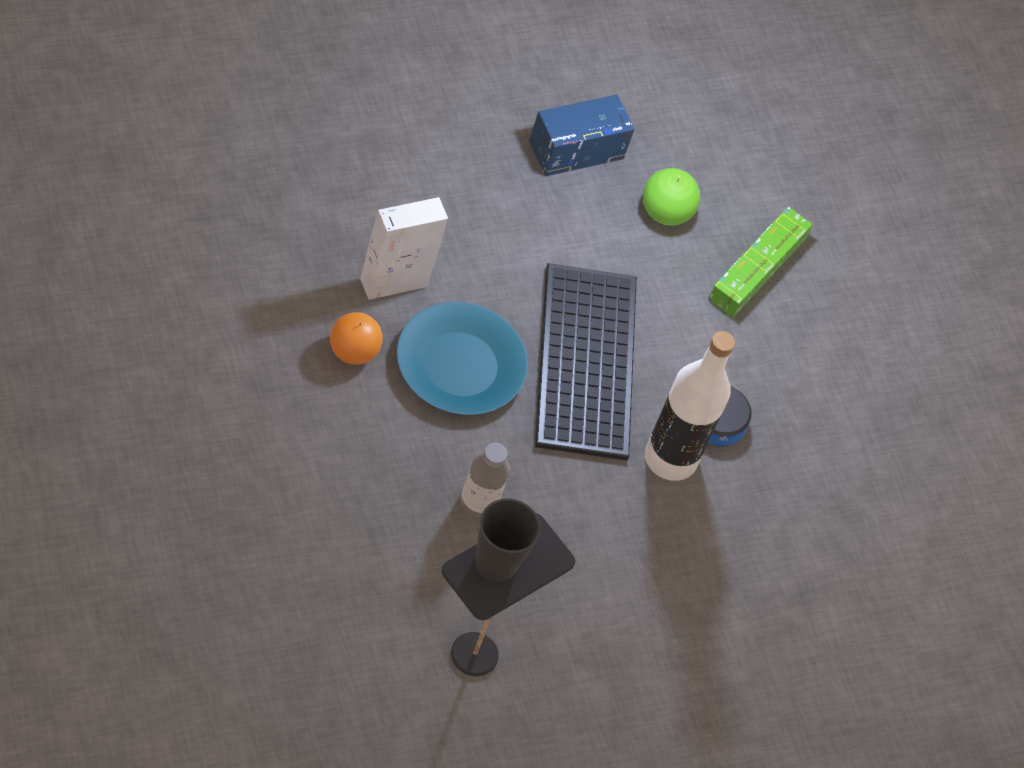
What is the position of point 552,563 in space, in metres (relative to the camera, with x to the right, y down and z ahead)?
(0.050, 0.224, 3.836)

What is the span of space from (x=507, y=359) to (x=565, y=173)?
1.141 feet

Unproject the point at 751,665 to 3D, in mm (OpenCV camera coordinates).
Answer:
(319, 375, 4104)

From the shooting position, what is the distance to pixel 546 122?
4.423 metres

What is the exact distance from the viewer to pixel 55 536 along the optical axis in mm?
4014

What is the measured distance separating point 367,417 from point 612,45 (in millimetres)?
777

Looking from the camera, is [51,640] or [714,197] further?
[714,197]

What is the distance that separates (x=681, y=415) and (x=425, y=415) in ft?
1.188

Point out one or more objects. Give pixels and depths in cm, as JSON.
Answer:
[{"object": "keyboard", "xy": [586, 362], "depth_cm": 429.2}]

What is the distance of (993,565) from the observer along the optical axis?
4257 millimetres

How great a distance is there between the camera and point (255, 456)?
4132 mm

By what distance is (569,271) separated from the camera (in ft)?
14.320

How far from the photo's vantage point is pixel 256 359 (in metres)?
4.213

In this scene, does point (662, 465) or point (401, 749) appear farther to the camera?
point (662, 465)

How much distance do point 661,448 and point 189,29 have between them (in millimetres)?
954

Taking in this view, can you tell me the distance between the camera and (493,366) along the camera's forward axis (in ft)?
14.018

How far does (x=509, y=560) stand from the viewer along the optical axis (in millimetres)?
3744
